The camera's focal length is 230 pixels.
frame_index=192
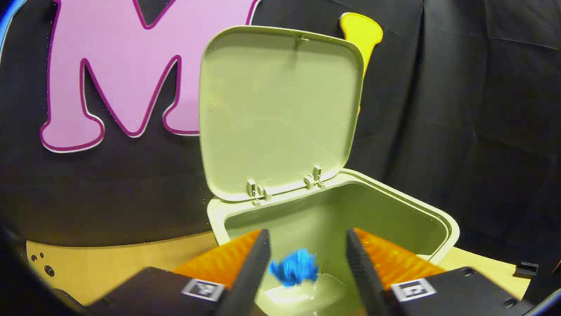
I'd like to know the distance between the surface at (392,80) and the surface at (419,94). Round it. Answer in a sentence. The direct distance between the surface at (392,80) and the surface at (419,94) works out to 21cm.
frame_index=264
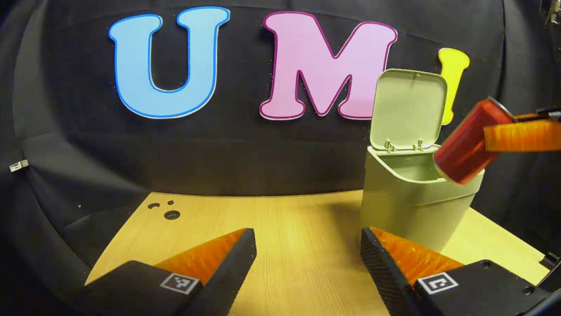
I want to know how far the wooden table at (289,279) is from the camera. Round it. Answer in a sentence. The distance between the camera and the wooden table at (289,279) comes out to 42cm.
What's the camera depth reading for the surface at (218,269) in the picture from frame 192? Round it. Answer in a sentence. The range from the camera to the surface at (218,269) in the picture from frame 192 is 10cm.
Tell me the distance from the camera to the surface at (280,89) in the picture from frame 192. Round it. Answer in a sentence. The surface at (280,89) in the picture from frame 192 is at a depth of 21cm.
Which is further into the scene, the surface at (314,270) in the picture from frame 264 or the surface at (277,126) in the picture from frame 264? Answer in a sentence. For the surface at (314,270) in the picture from frame 264 versus the surface at (277,126) in the picture from frame 264, the deeper object is the surface at (277,126) in the picture from frame 264.
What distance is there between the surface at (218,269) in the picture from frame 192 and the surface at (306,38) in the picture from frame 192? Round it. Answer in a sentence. The distance of the surface at (218,269) in the picture from frame 192 from the surface at (306,38) in the picture from frame 192 is about 23cm.
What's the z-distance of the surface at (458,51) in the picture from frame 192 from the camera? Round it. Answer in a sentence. The distance from the camera to the surface at (458,51) in the picture from frame 192 is 52cm.
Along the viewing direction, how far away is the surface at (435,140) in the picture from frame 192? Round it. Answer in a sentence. The surface at (435,140) in the picture from frame 192 is at a depth of 71cm.
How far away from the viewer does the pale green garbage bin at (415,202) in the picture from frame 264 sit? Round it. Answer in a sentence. The range from the camera to the pale green garbage bin at (415,202) in the picture from frame 264 is 30cm.
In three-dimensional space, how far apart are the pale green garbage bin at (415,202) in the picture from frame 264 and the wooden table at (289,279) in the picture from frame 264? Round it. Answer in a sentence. A string stretched from the pale green garbage bin at (415,202) in the picture from frame 264 to the wooden table at (289,279) in the picture from frame 264 would measure 31cm.
